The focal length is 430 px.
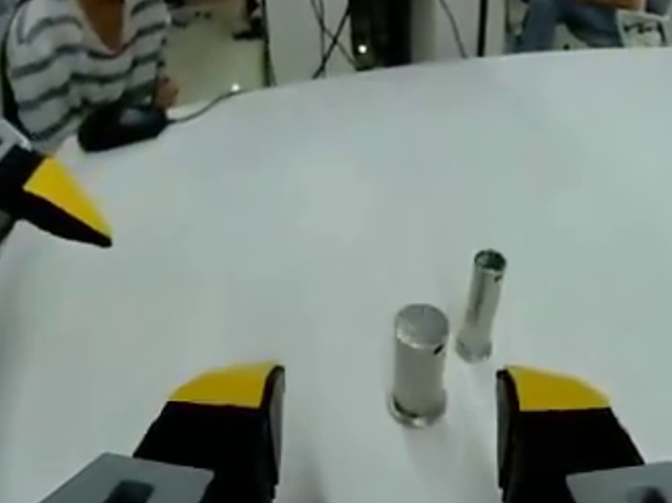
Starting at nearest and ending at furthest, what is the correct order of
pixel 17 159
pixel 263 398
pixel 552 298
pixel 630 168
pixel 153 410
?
pixel 263 398
pixel 17 159
pixel 153 410
pixel 552 298
pixel 630 168

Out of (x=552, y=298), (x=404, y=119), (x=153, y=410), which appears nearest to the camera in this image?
(x=153, y=410)

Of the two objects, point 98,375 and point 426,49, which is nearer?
point 98,375

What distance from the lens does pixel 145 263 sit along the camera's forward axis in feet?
0.897

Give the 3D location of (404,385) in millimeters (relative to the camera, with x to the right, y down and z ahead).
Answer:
(26, 54, 165)

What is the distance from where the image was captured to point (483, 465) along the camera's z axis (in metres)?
0.161

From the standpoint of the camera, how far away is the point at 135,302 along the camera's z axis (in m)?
0.248

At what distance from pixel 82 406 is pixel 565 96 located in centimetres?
49.3

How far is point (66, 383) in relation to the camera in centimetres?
20.5

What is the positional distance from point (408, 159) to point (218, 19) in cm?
430.0

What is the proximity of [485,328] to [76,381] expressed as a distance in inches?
8.64

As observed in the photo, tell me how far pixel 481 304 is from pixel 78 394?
214 mm

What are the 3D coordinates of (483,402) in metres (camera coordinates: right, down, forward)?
(0.066, 0.072, 0.183)

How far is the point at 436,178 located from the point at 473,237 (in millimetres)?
68

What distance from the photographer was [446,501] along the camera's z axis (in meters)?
0.152

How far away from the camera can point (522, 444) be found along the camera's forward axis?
74 mm

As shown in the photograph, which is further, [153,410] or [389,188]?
[389,188]

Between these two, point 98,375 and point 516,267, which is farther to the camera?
point 516,267

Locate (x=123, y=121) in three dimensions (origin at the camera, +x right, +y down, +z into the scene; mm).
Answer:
(-226, -126, 397)

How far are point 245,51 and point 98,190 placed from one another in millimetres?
2970

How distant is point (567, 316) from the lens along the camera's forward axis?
207mm

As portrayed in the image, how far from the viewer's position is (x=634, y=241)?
9.30 inches

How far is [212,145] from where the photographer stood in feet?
1.245
